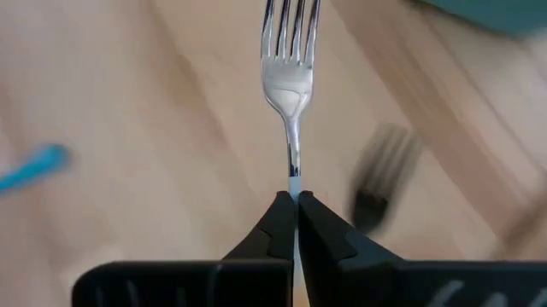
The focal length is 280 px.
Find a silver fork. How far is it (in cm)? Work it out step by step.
Location: (287, 68)
Opposite edges: (266, 96), (309, 100)
Size in the image = √((309 − 266)² + (100 − 96)²) = 43 px
Physical size ≈ 1.7 cm
Depth = focal length × physical size ÷ size in the image = 280 × 1.7 ÷ 43 = 11.1 cm
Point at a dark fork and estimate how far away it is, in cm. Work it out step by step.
Location: (388, 165)
Opposite edges: (359, 169), (399, 189)
Size in the image = √((399 − 359)² + (189 − 169)²) = 45 px
Physical size ≈ 2.8 cm
Depth = focal length × physical size ÷ size in the image = 280 × 2.8 ÷ 45 = 17.4 cm
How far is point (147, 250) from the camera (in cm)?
17.4
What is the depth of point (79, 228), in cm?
17.9
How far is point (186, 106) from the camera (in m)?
0.190
